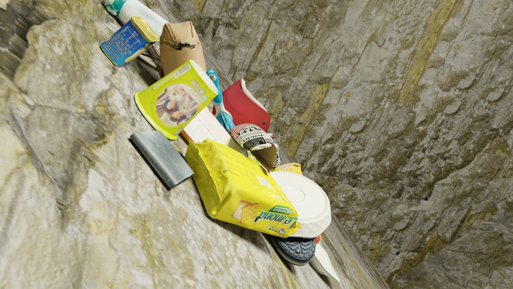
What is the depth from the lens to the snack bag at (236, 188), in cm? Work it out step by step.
Edge pixels: (189, 141), (300, 227)
Actual span across the view ~ 26.6 cm
Apparent span = sqrt((300 - 189)**2 + (227 - 141)**2) = 140 px
Focal length ~ 370 px
Distance from the camera = focal length * actual span / apparent span = 370 * 26.6 / 140 = 70.3 cm
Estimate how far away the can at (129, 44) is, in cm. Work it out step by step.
Edge pixels: (110, 60), (149, 25)
Actual span across the view ~ 10.0 cm
Apparent span = sqrt((149 - 110)**2 + (60 - 25)**2) = 52 px
Distance from the camera = focal length * actual span / apparent span = 370 * 10.0 / 52 = 71.2 cm
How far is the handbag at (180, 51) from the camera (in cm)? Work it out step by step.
Edge pixels: (167, 23), (167, 74)
Actual span across the view ~ 11.4 cm
Apparent span = 74 - 23 = 51 px
Distance from the camera = focal length * actual span / apparent span = 370 * 11.4 / 51 = 82.7 cm
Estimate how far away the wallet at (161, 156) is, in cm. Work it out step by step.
Edge pixels: (135, 132), (177, 185)
Actual span across the view ~ 10.6 cm
Apparent span = sqrt((177 - 135)**2 + (185 - 132)**2) = 68 px
Distance from the camera = focal length * actual span / apparent span = 370 * 10.6 / 68 = 57.7 cm
